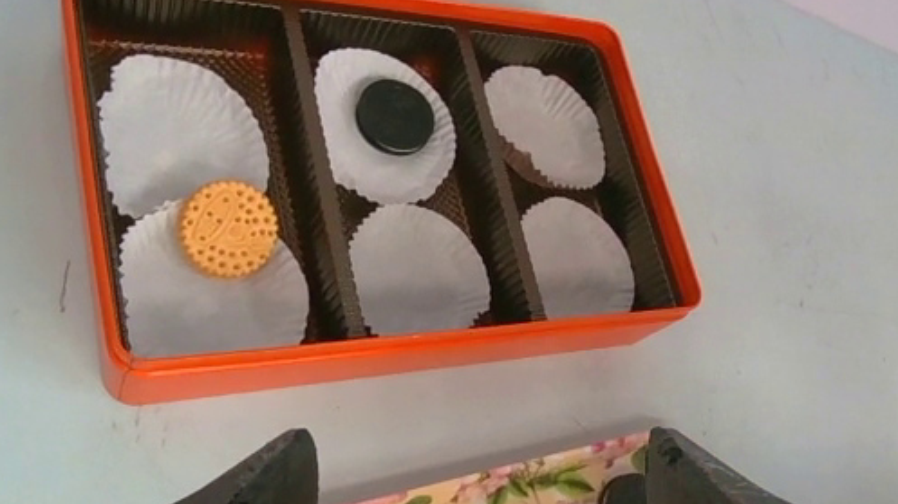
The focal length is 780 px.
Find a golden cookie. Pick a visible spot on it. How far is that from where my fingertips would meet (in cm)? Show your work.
Where the fingertips would meet: at (480, 446), depth ≈ 14.9 cm
Golden cookie: at (226, 214), depth ≈ 37.5 cm
Ahead = object depth - fingertip depth = 37.5 - 14.9 = 22.6 cm
Right of the fingertips ≈ -12.5 cm
Down from the fingertips ≈ -8.5 cm
Straight-line distance = sqrt(ahead^2 + right^2 + down^2) = sqrt(22.6^2 + (-12.5)^2 + (-8.5)^2) = 27.2 cm
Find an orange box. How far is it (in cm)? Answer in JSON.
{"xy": [306, 15], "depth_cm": 41.0}
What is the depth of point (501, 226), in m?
0.436
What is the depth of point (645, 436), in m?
0.455
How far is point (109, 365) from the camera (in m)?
0.319
